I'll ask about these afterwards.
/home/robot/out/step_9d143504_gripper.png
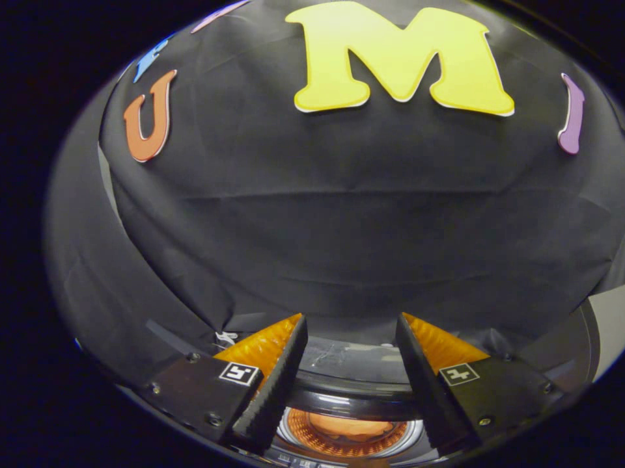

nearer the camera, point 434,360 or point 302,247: point 434,360
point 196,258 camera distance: 720 millimetres
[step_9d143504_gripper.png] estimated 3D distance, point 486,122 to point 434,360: 389 millimetres
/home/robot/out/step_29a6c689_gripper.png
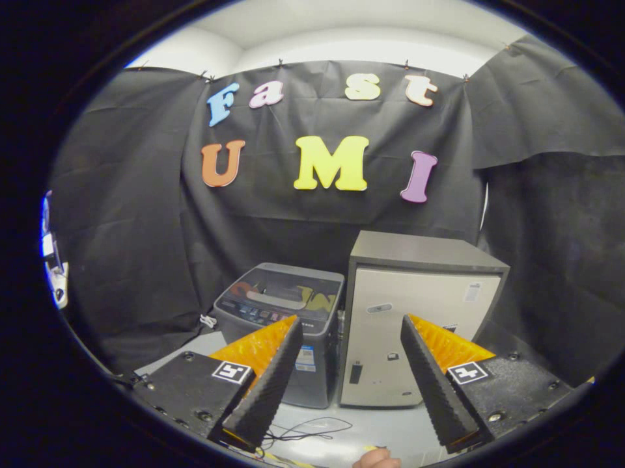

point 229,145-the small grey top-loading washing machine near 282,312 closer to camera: the small grey top-loading washing machine near 282,312
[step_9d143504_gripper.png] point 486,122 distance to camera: 204 millimetres
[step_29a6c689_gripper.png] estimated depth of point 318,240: 1080 millimetres
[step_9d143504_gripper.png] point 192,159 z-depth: 423 millimetres
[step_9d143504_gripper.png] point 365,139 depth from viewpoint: 305 millimetres
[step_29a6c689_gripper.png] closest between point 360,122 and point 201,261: point 360,122
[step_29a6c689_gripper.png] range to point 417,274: 398 millimetres
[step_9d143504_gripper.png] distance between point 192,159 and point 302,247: 389 millimetres
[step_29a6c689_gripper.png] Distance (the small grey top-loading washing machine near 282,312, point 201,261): 930 millimetres
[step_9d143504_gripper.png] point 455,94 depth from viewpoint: 194 millimetres
